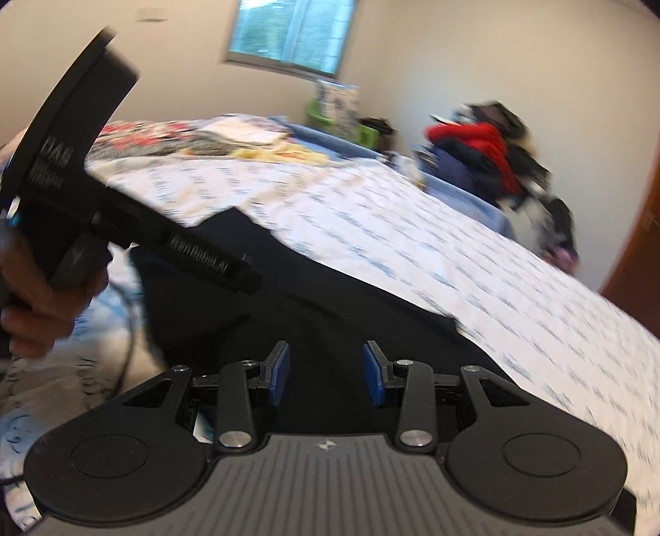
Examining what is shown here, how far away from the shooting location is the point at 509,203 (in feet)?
5.954

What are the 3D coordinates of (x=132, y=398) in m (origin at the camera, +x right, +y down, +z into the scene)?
(-0.054, 0.033, 0.066)

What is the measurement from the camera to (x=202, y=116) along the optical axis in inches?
78.22

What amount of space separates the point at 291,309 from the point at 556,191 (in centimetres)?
251.2

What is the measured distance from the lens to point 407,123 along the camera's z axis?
2.702 metres

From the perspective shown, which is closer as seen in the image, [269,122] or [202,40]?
[269,122]

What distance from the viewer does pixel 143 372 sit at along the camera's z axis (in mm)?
185

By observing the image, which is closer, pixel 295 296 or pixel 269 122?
pixel 295 296

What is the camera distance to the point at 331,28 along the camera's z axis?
7.263 ft

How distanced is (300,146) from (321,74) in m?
1.882

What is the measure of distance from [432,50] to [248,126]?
90.98 inches

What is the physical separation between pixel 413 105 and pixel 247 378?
314.9 cm

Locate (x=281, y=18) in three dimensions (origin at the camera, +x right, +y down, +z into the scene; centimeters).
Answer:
(-42.3, -220.2, 190.2)

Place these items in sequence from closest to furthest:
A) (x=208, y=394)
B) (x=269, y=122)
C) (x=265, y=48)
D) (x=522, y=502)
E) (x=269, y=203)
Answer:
(x=522, y=502)
(x=208, y=394)
(x=269, y=203)
(x=269, y=122)
(x=265, y=48)

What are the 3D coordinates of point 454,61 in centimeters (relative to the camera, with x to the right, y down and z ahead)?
(113.2, -198.7, 215.0)

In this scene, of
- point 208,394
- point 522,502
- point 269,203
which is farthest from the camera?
point 269,203

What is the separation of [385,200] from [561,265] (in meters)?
1.815

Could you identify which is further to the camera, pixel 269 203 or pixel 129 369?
pixel 269 203

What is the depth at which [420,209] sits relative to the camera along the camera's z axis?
0.716m

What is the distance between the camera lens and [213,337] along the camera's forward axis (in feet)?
0.667

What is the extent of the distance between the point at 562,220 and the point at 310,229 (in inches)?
85.10

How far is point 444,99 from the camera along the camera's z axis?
7.695 feet

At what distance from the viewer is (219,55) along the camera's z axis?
5.860 feet
